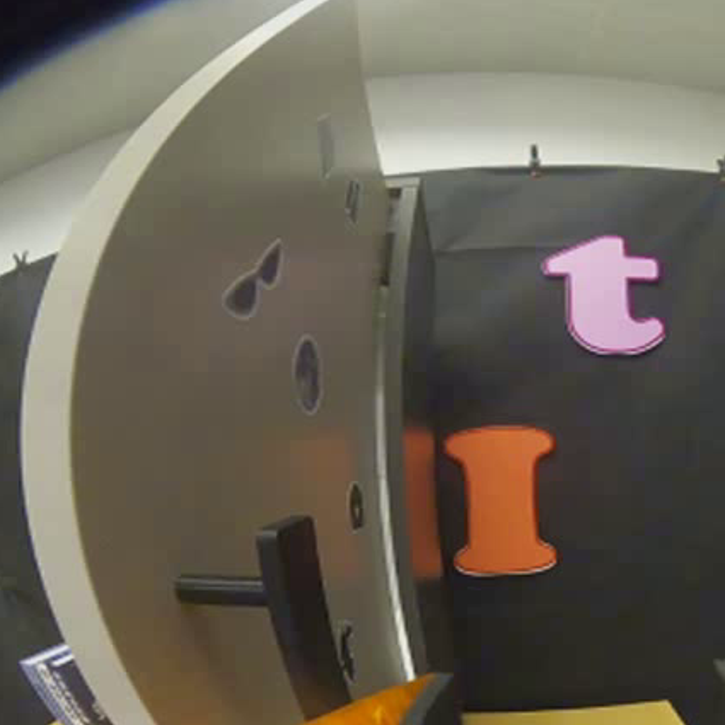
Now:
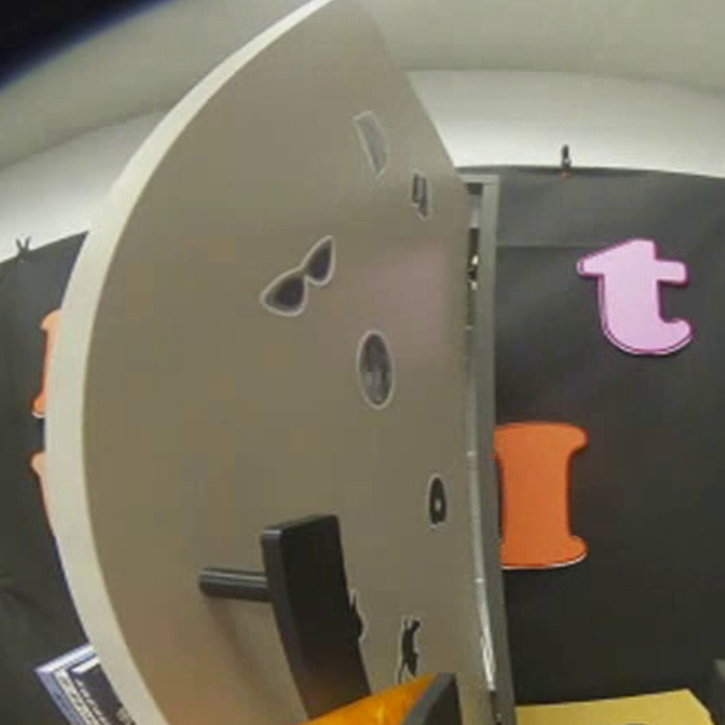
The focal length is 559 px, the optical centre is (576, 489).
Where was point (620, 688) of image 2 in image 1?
[595, 697]
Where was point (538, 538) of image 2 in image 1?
[504, 544]
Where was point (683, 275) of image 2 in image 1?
[655, 272]
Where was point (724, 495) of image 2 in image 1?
[700, 500]
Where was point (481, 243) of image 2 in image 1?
[396, 247]
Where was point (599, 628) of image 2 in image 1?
[571, 637]
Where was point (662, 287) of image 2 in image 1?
[632, 285]
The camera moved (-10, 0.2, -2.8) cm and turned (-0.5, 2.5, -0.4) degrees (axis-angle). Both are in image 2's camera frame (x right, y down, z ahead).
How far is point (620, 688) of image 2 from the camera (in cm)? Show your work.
Same point in image 1: (595, 697)
Lens distortion: too large to triangulate
Depth ≈ 106.3 cm
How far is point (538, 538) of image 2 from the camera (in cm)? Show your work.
Same point in image 1: (504, 544)
Lens distortion: too large to triangulate
Depth ≈ 99.4 cm
